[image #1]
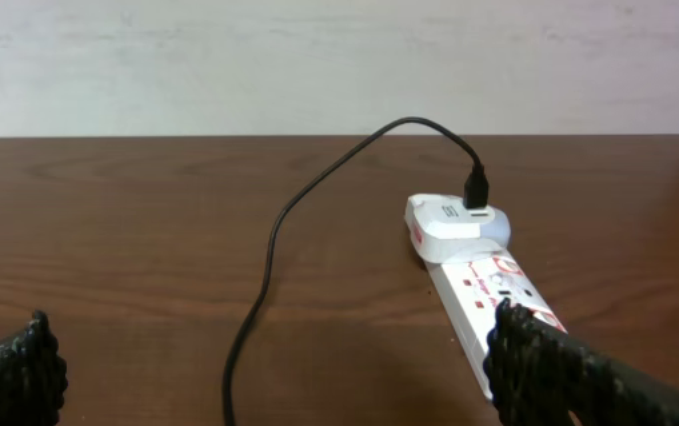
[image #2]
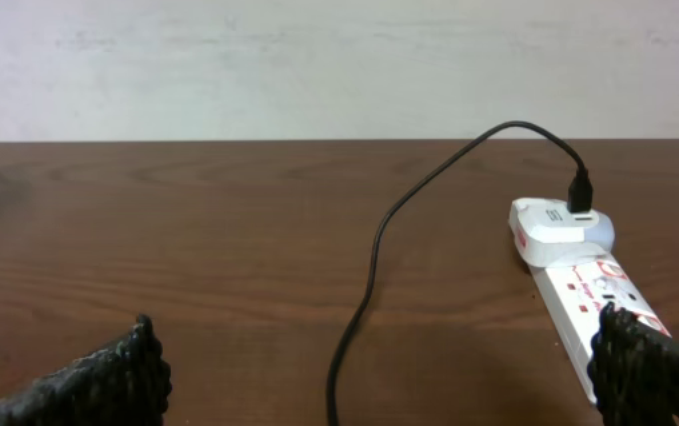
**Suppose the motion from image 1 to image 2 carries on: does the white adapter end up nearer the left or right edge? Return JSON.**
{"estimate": "right"}

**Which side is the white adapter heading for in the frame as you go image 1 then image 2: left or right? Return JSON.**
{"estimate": "right"}

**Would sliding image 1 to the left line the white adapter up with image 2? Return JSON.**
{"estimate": "no"}

